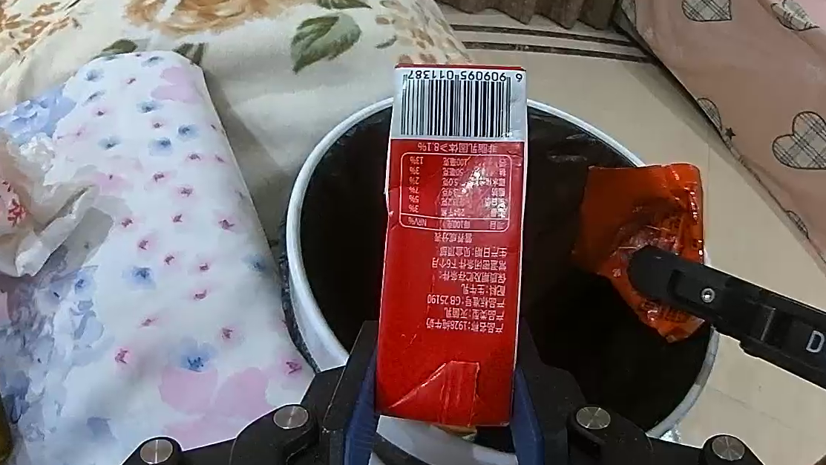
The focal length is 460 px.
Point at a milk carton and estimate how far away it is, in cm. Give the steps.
Pixel: (455, 247)
Endpoints: (442, 427), (462, 66)
Apparent size = √((462 - 442)² + (427 - 66)²) = 362 px
Physical size ≈ 8.3 cm
Depth = focal length × physical size / apparent size = 460 × 8.3 / 362 = 10.5 cm
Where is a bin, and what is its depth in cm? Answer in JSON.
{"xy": [314, 203], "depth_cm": 18.6}
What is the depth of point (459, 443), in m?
0.127
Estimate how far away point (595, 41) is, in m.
1.649
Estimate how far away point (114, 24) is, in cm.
29.9
